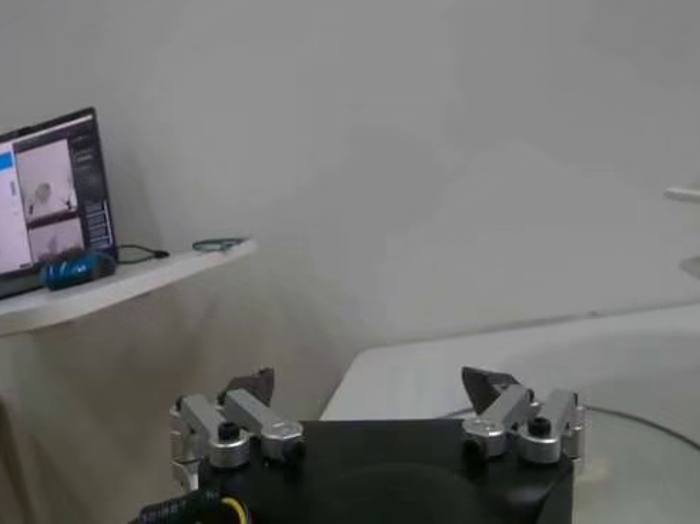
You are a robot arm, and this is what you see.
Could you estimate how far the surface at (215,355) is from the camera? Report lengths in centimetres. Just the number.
83.9
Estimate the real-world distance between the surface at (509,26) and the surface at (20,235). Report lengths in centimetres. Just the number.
82.9
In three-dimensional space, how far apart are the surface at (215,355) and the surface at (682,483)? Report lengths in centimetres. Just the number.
70.2
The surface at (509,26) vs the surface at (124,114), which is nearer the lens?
surface at (509,26)
